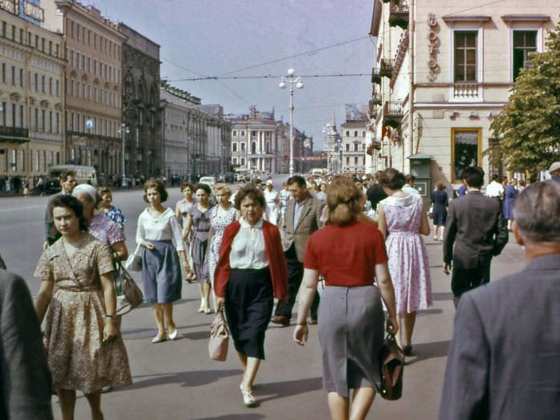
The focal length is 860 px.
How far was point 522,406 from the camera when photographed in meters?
2.65

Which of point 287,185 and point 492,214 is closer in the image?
point 492,214

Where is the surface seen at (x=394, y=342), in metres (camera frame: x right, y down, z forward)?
(0.71, 0.82, 5.34)

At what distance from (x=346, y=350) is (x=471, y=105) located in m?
30.2

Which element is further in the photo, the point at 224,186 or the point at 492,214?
the point at 224,186

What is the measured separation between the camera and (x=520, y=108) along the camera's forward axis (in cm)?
2794

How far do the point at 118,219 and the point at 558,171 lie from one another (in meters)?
5.99

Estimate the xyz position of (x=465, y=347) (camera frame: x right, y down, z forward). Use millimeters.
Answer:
(568, 423, 2627)

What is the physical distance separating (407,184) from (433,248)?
15.0ft

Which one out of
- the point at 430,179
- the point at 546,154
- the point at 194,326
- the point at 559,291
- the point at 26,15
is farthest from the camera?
the point at 26,15

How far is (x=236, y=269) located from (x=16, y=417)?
4.47 metres

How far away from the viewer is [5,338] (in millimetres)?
2584

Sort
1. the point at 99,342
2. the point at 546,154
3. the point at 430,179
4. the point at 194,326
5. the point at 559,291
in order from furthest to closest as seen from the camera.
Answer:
the point at 430,179
the point at 546,154
the point at 194,326
the point at 99,342
the point at 559,291

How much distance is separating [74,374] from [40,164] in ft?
232

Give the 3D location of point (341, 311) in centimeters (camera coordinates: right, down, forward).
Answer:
(39, 63, 538)

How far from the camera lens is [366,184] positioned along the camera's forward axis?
3437 cm

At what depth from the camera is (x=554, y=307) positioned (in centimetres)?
262

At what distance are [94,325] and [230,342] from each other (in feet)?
13.0

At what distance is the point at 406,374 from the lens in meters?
7.62

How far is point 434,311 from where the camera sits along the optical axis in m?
11.1

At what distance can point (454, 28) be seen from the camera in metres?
34.1

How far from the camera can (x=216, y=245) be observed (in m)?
9.59

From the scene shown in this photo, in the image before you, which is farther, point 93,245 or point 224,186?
point 224,186
